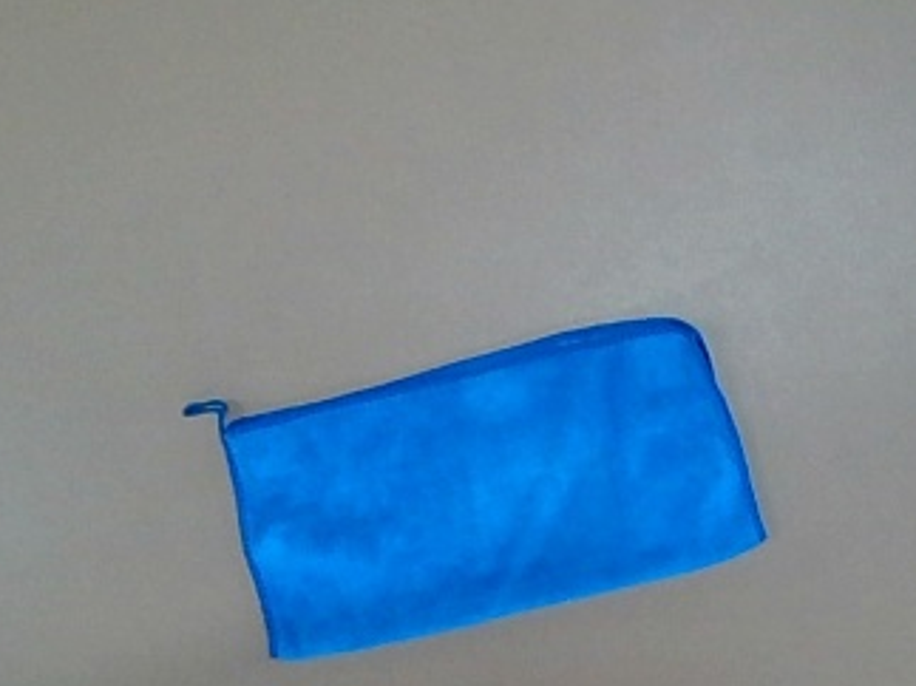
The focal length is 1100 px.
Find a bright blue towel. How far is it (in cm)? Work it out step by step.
Location: (562, 469)
Endpoints: (243, 534), (737, 430)
Size in the image = √((737 − 243)² + (534 − 430)²) = 505 px
Physical size ≈ 29.6 cm
Depth = focal length × physical size ÷ size in the image = 1100 × 29.6 ÷ 505 = 64.5 cm
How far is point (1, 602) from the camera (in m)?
0.646
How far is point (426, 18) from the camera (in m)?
0.631
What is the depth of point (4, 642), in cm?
64.8
